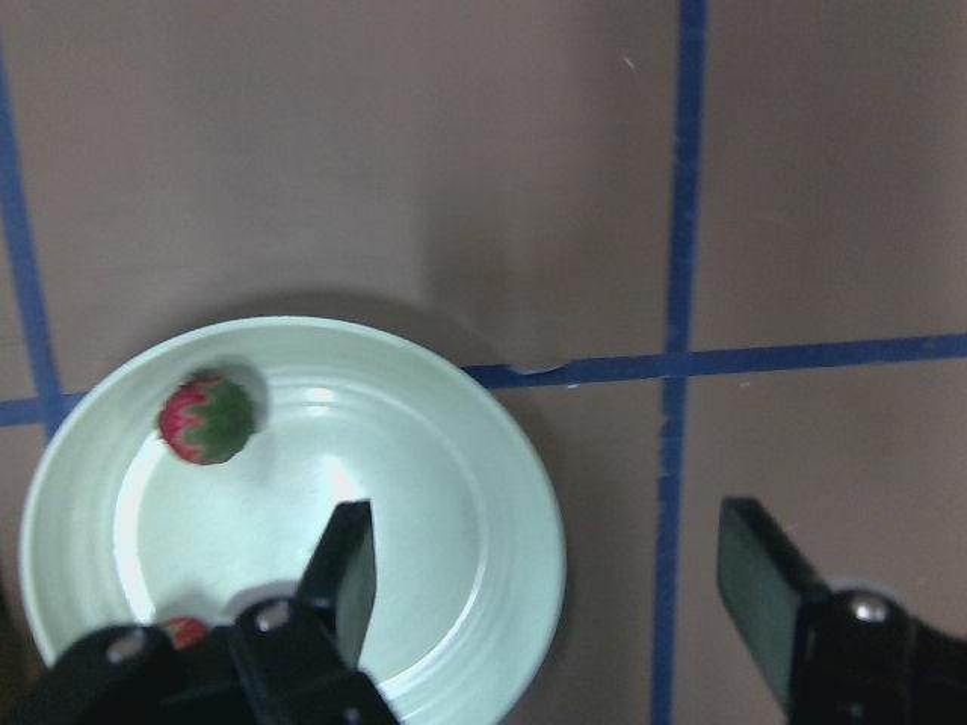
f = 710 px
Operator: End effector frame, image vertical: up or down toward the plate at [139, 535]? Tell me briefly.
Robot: Shift down, then it points at the plate.
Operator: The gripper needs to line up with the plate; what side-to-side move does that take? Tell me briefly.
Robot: 15.1 cm to the left.
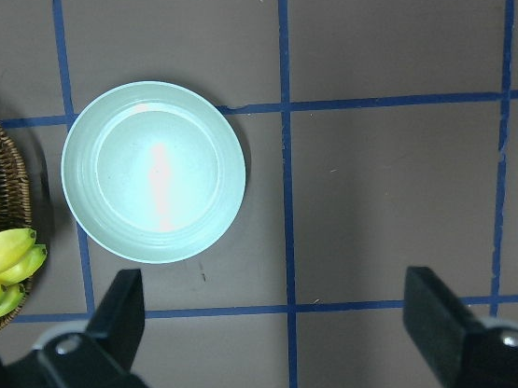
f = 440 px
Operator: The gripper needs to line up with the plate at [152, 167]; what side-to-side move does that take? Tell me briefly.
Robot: 11.8 cm to the left.
